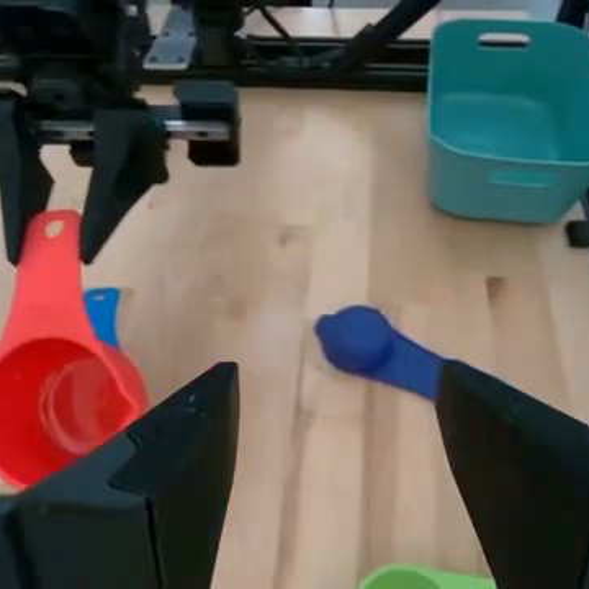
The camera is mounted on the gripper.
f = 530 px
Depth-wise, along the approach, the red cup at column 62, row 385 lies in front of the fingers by 15cm.
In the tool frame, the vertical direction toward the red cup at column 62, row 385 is down.
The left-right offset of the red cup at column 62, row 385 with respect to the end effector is 13cm left.
